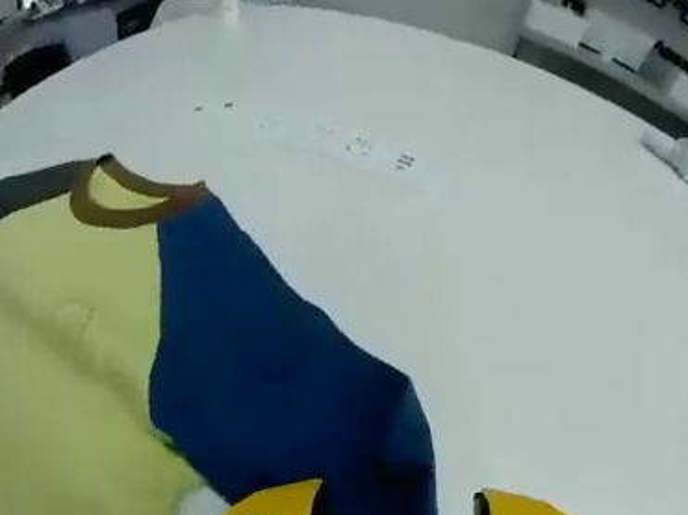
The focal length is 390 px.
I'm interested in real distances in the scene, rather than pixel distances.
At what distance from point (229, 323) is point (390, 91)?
0.358 m

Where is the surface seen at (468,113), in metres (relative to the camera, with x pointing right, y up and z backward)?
(0.141, 0.175, -0.428)

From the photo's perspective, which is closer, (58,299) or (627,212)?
(58,299)

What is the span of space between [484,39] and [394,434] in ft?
8.171

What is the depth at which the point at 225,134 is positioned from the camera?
34.5 cm

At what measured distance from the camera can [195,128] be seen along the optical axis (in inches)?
13.88

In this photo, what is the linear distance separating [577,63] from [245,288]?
2312mm

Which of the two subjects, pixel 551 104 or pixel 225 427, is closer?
pixel 225 427

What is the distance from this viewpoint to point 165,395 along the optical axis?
0.169 metres

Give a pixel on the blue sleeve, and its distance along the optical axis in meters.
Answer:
(316,421), 0.167 meters

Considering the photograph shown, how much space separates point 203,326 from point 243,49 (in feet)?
1.675

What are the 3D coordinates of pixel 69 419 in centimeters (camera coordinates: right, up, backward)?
(-14.6, -7.6, -15.4)

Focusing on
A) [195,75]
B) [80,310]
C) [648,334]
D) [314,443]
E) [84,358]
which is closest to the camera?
[314,443]

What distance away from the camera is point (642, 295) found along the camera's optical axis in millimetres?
250

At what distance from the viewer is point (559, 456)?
161mm

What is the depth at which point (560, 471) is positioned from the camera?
15.5 cm

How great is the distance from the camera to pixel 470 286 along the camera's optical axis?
0.783 ft

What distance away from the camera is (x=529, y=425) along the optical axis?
0.572ft
